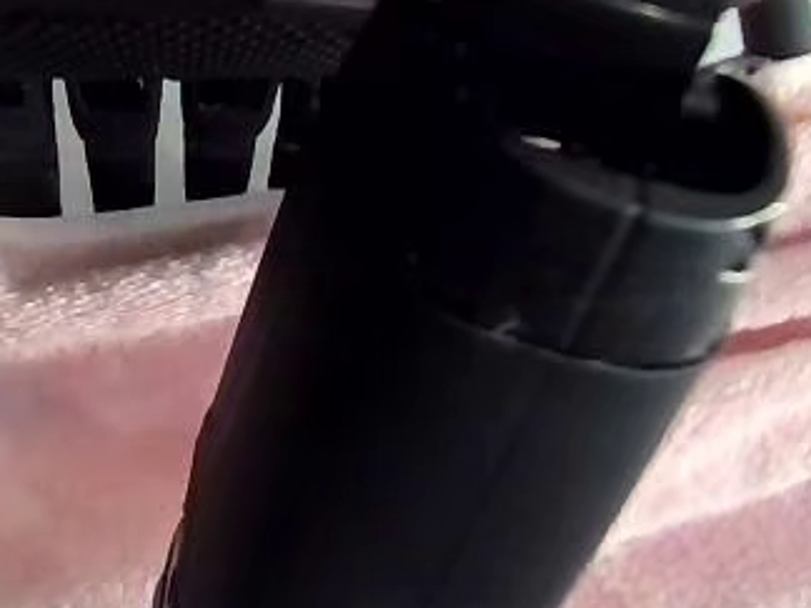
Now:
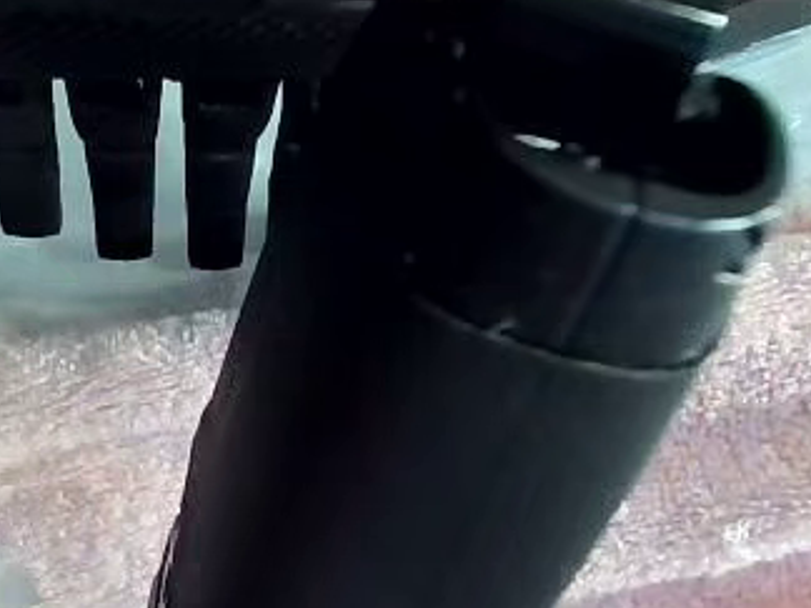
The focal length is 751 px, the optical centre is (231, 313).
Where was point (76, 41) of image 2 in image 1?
on the gripper
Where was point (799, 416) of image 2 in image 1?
hidden
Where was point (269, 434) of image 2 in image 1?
on the gripper
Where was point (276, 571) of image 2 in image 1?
on the gripper
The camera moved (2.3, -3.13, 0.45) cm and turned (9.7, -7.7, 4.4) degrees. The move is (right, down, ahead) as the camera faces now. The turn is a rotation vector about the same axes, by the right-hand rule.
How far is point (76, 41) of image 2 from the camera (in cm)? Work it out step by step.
Match in image 1: it moves with the camera, so can't triangulate
Depth by eye ~ 6.8 cm
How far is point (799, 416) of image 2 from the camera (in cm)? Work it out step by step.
Match in image 1: hidden, so can't triangulate
Depth by eye ~ 16.0 cm
